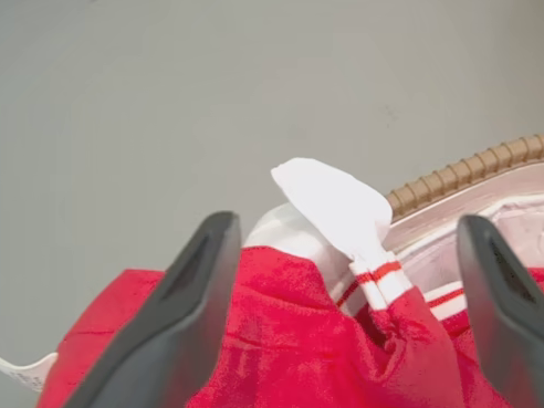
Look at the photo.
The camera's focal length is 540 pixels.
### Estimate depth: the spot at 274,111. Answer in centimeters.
about 39.8 centimeters

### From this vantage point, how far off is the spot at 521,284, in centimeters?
about 8.4 centimeters

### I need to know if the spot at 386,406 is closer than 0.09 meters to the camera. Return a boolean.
false

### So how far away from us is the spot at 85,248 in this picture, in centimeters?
about 36.6 centimeters

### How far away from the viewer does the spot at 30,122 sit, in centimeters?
about 40.5 centimeters

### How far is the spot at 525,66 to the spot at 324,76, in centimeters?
about 15.9 centimeters

